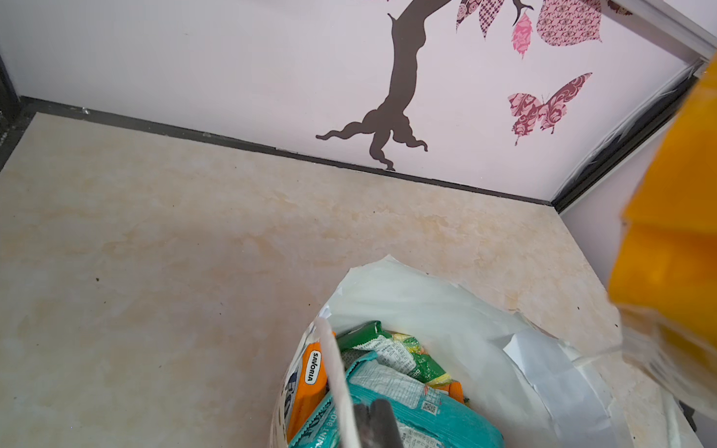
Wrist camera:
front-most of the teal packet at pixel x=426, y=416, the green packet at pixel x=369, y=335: teal packet
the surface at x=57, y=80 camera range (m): 0.499
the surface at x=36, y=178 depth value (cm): 42.9
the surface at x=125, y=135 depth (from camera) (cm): 51.8
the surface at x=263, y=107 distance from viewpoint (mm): 591
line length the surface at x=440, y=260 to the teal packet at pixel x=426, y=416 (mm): 408
